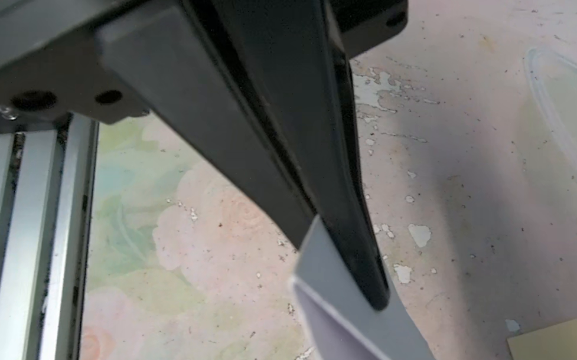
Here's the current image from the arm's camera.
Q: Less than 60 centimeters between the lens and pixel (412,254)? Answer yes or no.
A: Yes
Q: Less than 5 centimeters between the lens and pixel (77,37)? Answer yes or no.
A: No
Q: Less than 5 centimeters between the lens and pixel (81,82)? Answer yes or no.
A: No
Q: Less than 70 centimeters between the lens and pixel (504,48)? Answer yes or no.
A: Yes
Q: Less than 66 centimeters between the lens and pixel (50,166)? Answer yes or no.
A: Yes
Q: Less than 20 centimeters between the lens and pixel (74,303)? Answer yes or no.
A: No
